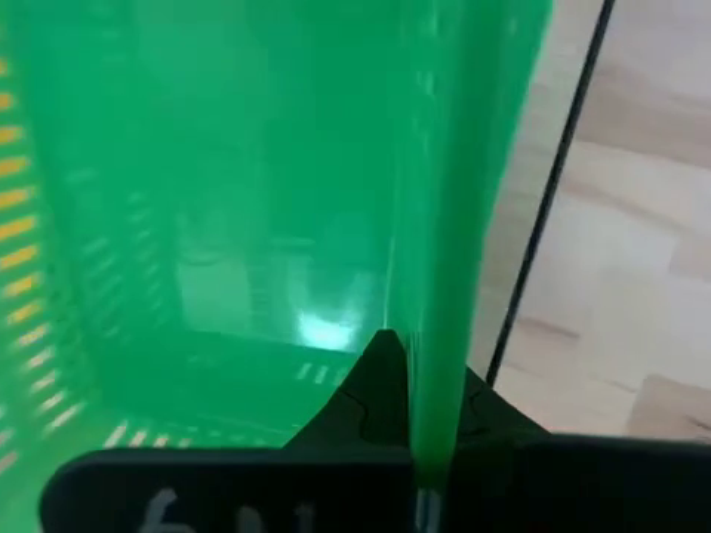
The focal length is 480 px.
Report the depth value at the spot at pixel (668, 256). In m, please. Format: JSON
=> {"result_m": 0.199}
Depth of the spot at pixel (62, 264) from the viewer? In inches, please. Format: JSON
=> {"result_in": 8.4}
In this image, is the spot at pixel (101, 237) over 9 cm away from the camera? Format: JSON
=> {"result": true}
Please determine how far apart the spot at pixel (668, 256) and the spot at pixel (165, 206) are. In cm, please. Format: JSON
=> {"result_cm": 21.1}
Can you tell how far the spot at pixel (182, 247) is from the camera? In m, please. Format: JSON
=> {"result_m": 0.206}
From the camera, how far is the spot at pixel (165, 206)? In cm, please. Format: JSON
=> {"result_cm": 20.1}
